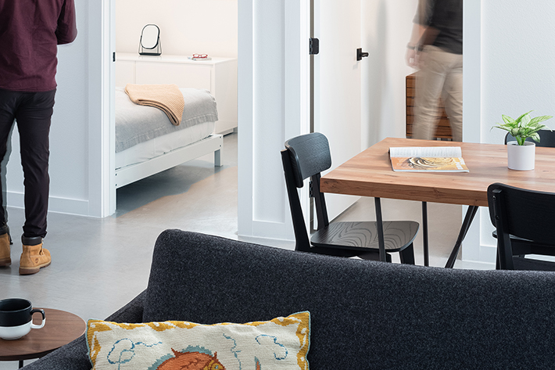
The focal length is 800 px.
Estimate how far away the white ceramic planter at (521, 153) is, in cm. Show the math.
Opposite edges: (515, 140), (515, 170)
Actual size ≈ 10.0 cm
Size in the image = 170 - 140 = 30 px
Depth = focal length * actual size / size in the image = 800 * 10.0 / 30 = 266.7 cm
